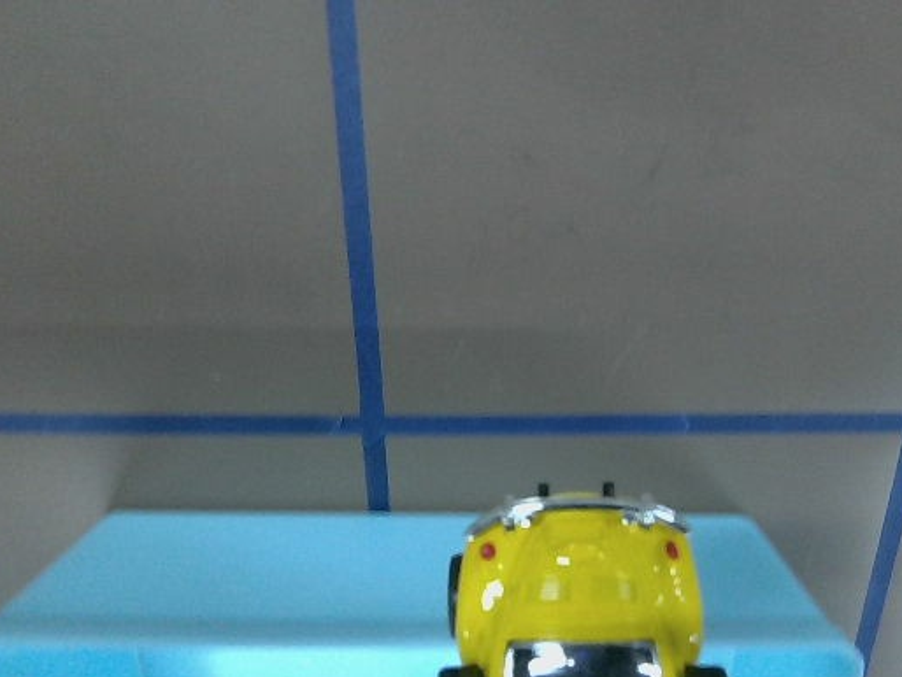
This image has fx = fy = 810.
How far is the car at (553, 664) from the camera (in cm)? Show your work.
Real span ≈ 4.3 cm
Edges: (464, 664), (692, 664)
Span in pixels = 692 - 464 = 228 px
Depth = focal length × real span / span in pixels = 810 × 4.3 / 228 = 15.3 cm
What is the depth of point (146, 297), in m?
0.331
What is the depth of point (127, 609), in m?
0.300
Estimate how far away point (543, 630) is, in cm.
14.3
